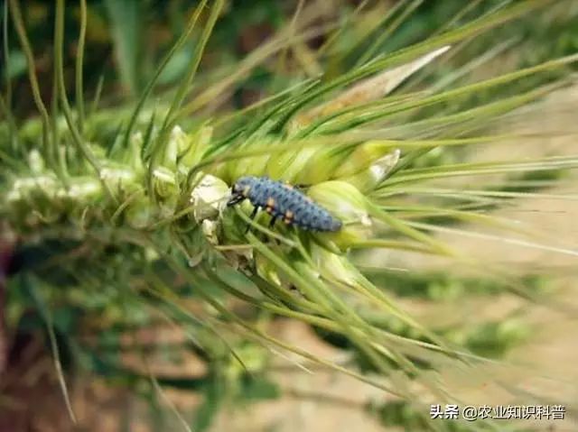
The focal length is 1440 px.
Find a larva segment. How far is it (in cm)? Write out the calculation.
Pixel: (284, 203)
Opposite edges: (235, 183), (340, 227)
Size in pixels = √((340 − 235)² + (227 − 183)²) = 114 px
True size ≈ 1.1 cm
Depth = focal length × true size / size in pixels = 1440 × 1.1 / 114 = 13.9 cm
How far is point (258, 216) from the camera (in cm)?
14.0
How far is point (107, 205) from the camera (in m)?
0.167
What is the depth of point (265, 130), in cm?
14.9
